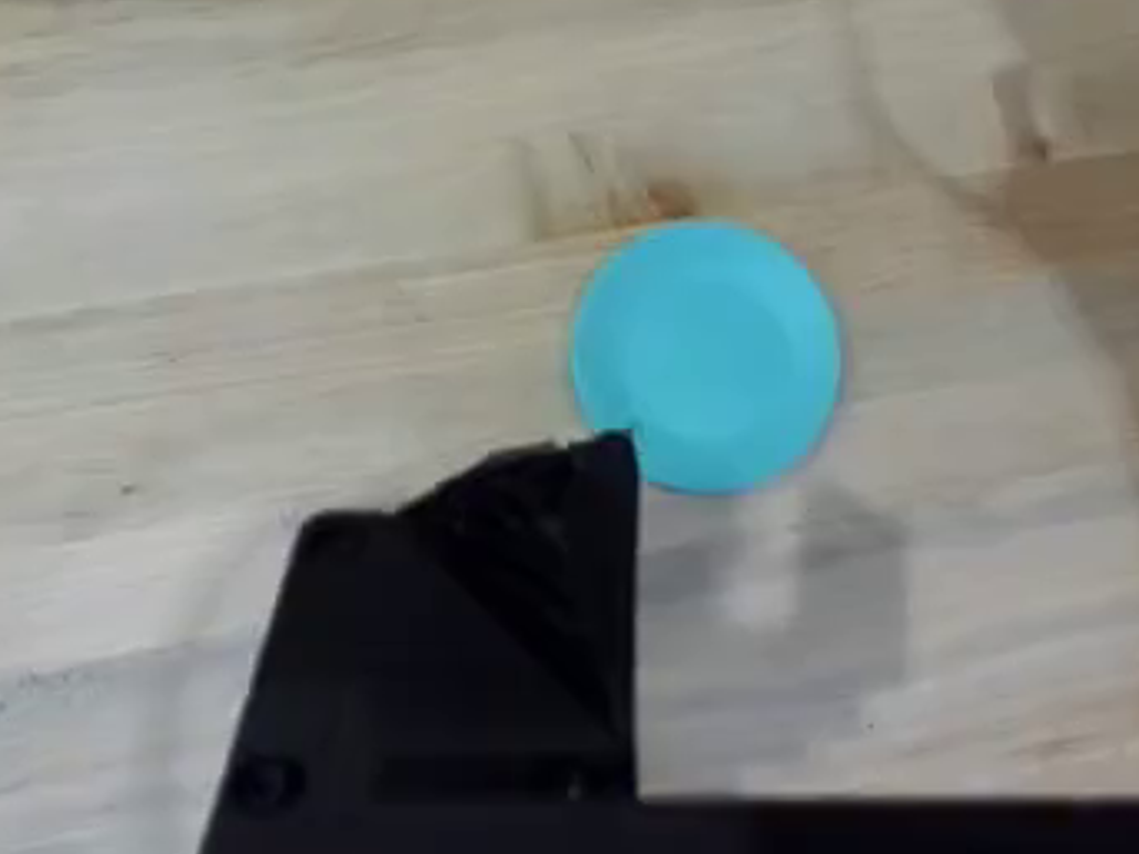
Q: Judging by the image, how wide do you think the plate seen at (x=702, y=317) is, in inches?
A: 4.5 in
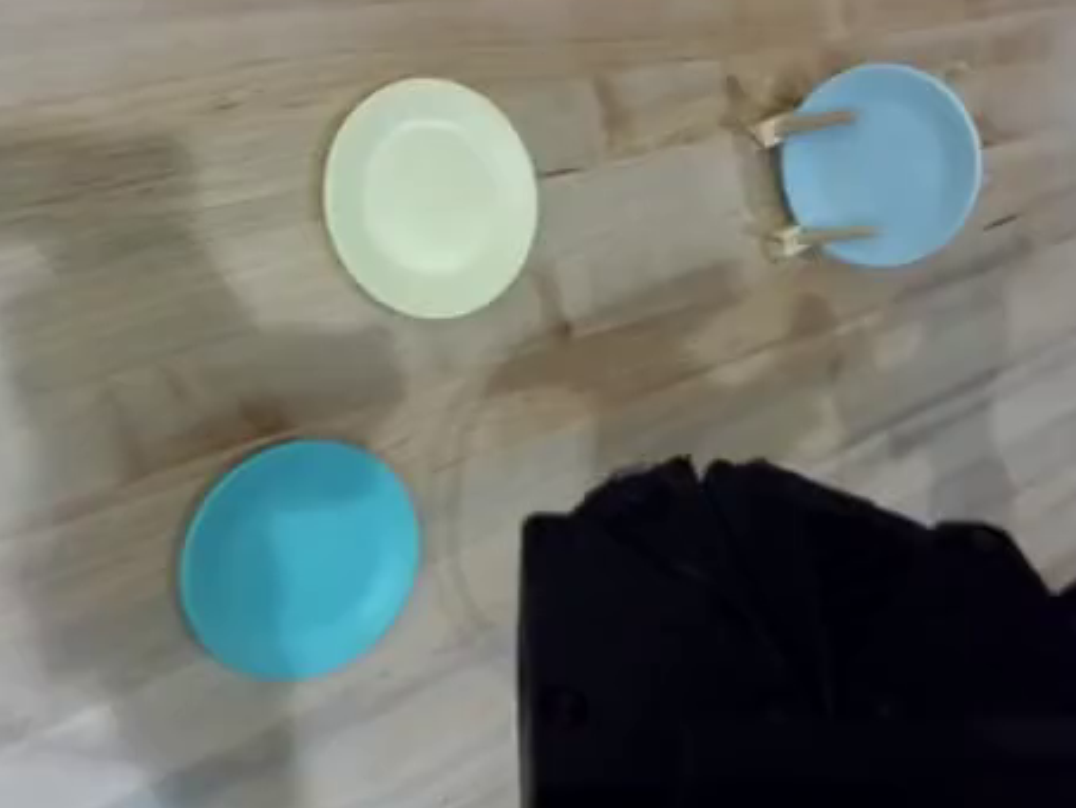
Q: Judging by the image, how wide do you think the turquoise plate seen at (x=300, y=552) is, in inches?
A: 4.5 in
